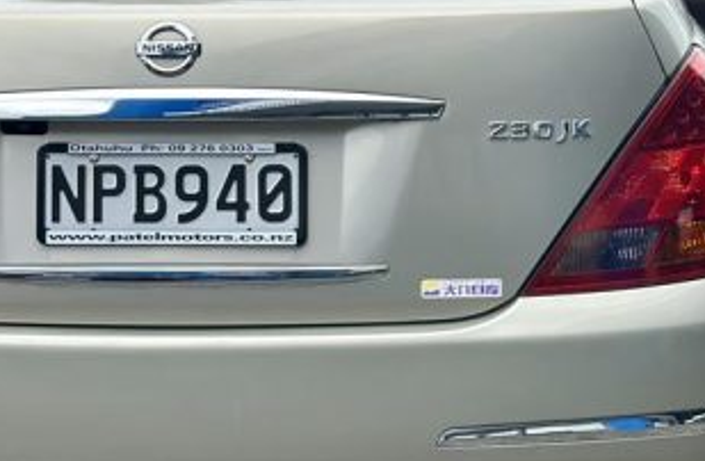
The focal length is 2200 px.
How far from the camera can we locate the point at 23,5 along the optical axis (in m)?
3.21

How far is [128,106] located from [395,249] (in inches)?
17.1

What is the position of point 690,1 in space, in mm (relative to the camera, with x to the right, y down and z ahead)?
(2037, -1389, 13485)

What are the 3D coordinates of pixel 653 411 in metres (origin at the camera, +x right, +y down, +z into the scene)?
(0.44, 0.26, 3.26)

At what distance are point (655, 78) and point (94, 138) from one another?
0.83 metres

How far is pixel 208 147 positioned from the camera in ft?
10.3

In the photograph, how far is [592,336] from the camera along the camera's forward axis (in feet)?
10.5

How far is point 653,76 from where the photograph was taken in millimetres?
3278

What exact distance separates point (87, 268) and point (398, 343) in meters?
0.46

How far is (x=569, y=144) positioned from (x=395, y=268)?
31cm

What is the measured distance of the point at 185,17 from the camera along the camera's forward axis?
3.17 metres

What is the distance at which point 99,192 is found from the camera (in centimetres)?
314

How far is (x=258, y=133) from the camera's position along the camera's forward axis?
314 cm

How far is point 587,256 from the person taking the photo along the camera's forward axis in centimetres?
323

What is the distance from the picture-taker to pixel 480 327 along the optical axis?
3.18m

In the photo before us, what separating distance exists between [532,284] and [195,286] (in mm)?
489

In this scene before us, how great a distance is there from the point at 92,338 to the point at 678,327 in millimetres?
852

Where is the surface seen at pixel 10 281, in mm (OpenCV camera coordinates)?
(-492, 74, 3154)
